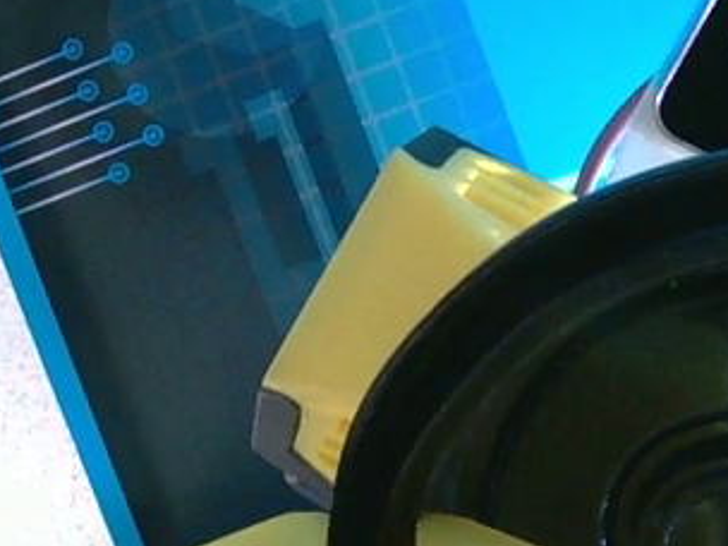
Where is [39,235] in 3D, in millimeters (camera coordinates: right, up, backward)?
(-275, 32, -787)

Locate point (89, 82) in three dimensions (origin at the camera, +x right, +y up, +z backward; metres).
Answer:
(-0.229, 0.159, -0.769)

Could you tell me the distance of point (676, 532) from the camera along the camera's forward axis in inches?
3.78

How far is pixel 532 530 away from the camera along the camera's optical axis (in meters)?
0.101

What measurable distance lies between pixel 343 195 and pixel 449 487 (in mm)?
672

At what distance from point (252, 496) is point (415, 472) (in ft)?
2.408

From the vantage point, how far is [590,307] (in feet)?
0.265

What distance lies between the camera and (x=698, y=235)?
0.247 feet

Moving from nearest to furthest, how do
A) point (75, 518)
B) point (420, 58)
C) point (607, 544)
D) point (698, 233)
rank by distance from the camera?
point (698, 233), point (607, 544), point (75, 518), point (420, 58)

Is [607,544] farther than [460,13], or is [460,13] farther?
[460,13]

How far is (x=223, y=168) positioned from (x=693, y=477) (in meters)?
0.696

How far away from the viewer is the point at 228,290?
2.549 ft

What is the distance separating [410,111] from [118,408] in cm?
35.0

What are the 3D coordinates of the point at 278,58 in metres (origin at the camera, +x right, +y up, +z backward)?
(-0.069, 0.175, -0.752)

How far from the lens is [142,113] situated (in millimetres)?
768

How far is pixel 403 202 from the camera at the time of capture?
109 millimetres

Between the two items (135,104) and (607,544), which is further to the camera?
(135,104)

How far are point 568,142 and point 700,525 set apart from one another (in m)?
0.663

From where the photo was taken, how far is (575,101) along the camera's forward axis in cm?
72.9

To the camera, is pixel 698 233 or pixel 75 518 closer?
pixel 698 233

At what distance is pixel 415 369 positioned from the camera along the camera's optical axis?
0.274ft

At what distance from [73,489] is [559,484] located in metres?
0.669

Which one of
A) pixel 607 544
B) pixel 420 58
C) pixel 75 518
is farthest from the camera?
pixel 420 58
